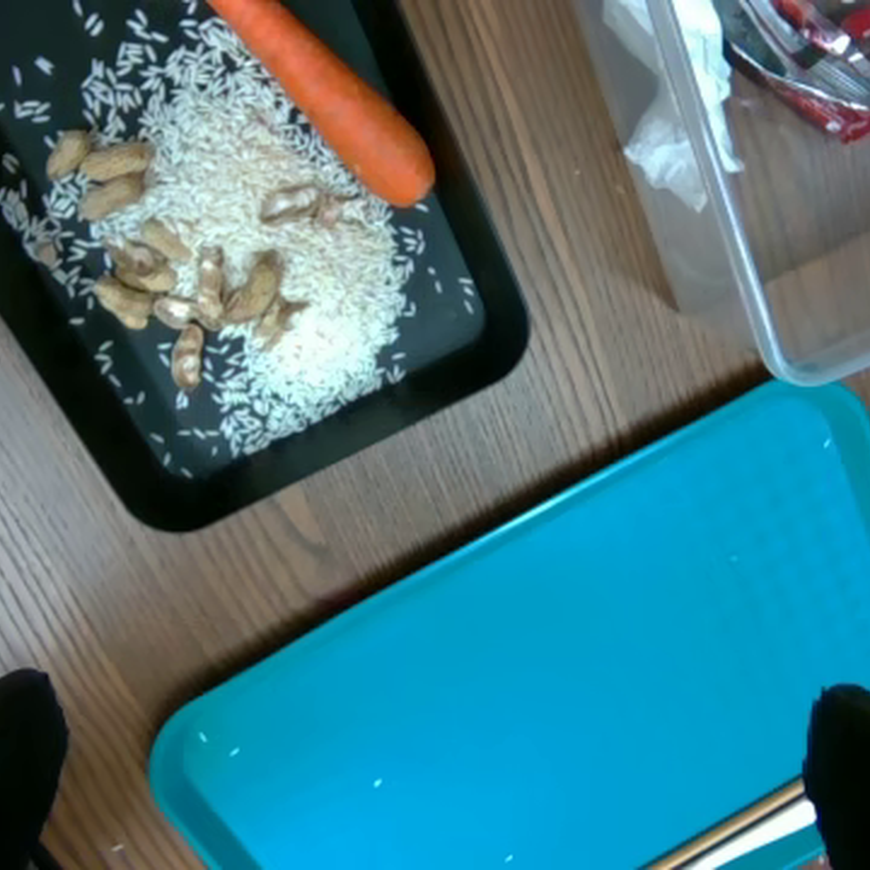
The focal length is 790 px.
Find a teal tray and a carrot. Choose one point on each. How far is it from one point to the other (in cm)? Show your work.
Teal tray: at (540, 714), depth ≈ 43.2 cm
Carrot: at (373, 136), depth ≈ 31.0 cm
Difference in the image plane ≈ 28.3 cm
Depth difference = 43.2 - 31.0 = 12.2 cm
Distance = sqrt(difference in the image plane^2 + depth difference^2) = sqrt(28.3^2 + 12.2^2) = 30.8 cm
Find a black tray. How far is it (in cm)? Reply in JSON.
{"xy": [460, 349], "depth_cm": 36.6}
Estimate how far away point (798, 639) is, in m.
0.448
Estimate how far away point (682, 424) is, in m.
0.399
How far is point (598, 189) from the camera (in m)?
0.357
